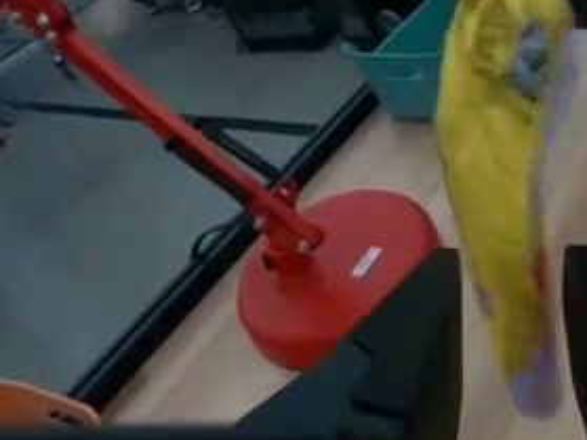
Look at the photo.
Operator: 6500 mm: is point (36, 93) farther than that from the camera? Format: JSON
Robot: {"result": false}
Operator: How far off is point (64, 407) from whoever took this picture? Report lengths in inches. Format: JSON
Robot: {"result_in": 16.0}
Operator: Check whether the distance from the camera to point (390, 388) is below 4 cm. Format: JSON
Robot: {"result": false}
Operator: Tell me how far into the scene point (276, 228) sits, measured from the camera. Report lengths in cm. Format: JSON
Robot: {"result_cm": 44.9}
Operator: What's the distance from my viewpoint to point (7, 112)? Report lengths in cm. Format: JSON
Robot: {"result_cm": 387.7}
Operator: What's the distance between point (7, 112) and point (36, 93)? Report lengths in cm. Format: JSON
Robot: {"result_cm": 22.6}
